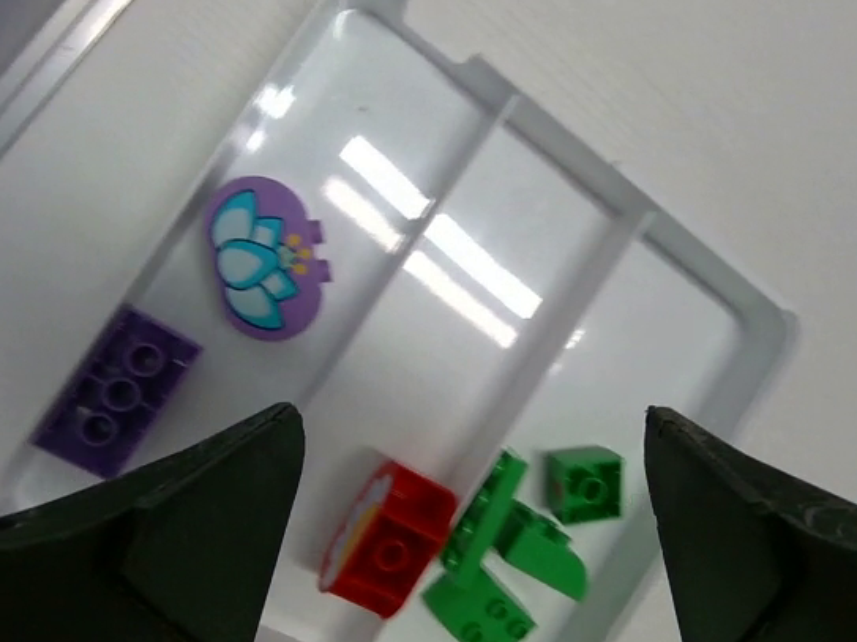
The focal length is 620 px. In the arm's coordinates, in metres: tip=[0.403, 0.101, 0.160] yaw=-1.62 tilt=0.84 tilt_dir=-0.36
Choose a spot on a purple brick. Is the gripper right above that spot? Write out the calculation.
Purple brick: pixel (138, 360)
Spot straight below the gripper: (380, 356)
Error right in the image ~ -0.096 m
Error up in the image ~ 0.003 m
Image right, in the arm's axes = (cos(yaw), sin(yaw)) = (cos(-1.62), sin(-1.62)) = (-0.049, -0.999)
Image up, in the arm's axes = (-sin(yaw), cos(yaw)) = (0.999, -0.049)
Move = error right * image right + error up * image up = -0.096 * (-0.049, -0.999) + 0.003 * (0.999, -0.049) = (0.008, 0.096) m
Target = tip + move = (0.403, 0.101) + (0.008, 0.096) = (0.411, 0.197) m
Distance to move = sqrt(0.008**2 + 0.096**2) = 0.096 m
Lined up (within 0.02 m)? 0.096 >= 0.02, so no
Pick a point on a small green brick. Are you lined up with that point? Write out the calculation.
Small green brick: pixel (584, 477)
Spot straight below the gripper: (380, 356)
Error right in the image ~ 0.095 m
Error up in the image ~ -0.060 m
Image right, in the arm's axes = (cos(yaw), sin(yaw)) = (cos(-1.62), sin(-1.62)) = (-0.049, -0.999)
Image up, in the arm's axes = (-sin(yaw), cos(yaw)) = (0.999, -0.049)
Move = error right * image right + error up * image up = 0.095 * (-0.049, -0.999) + (-0.060) * (0.999, -0.049) = (-0.065, -0.092) m
Target = tip + move = (0.403, 0.101) + (-0.065, -0.092) = (0.338, 0.009) m
Distance to move = sqrt((-0.065)**2 + (-0.092)**2) = 0.113 m
Lined up (within 0.02 m)? 0.113 >= 0.02, so no
